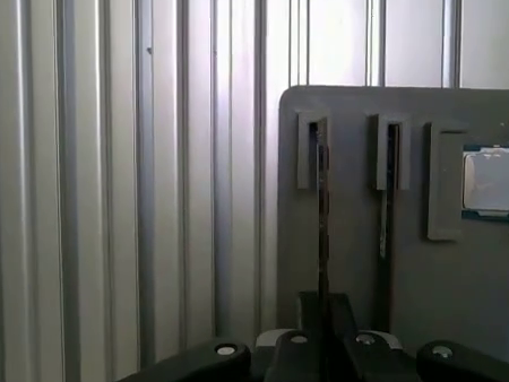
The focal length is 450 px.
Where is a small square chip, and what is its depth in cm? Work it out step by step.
Position in the image: (499, 173)
Edge pixels: (498, 219), (500, 146)
Span in the image = sqrt((500 - 498)**2 + (219 - 146)**2) = 73 px
Actual span ~ 3.6 cm
Distance = focal length * actual span / span in the image = 450 * 3.6 / 73 = 22.2 cm
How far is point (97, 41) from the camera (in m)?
0.225
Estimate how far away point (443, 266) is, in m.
0.226
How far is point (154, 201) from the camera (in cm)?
23.0
